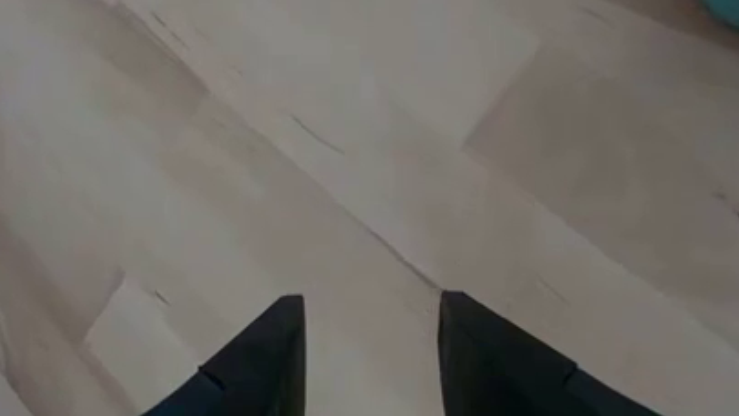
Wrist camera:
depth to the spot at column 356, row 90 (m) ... 0.237
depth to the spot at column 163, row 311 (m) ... 0.258
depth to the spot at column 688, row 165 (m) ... 0.201
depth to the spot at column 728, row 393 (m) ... 0.194
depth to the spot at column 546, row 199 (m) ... 0.213
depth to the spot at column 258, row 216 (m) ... 0.246
